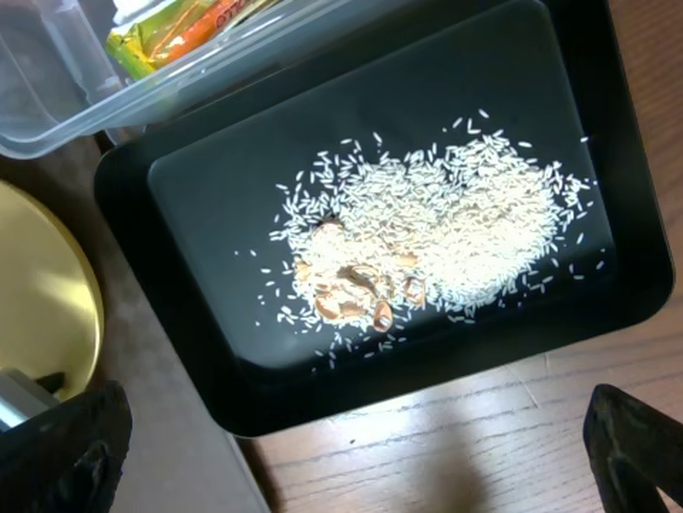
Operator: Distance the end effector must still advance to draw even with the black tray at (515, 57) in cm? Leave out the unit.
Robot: 19.4
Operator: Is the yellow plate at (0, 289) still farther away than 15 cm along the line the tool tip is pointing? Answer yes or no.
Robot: Yes
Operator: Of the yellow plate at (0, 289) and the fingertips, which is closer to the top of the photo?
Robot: The yellow plate at (0, 289)
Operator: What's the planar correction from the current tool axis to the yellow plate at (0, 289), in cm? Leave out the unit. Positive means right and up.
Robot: -24.2, -8.1
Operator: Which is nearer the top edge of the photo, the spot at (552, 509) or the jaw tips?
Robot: The jaw tips
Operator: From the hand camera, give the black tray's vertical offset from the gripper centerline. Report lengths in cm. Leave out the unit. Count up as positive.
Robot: 6.5
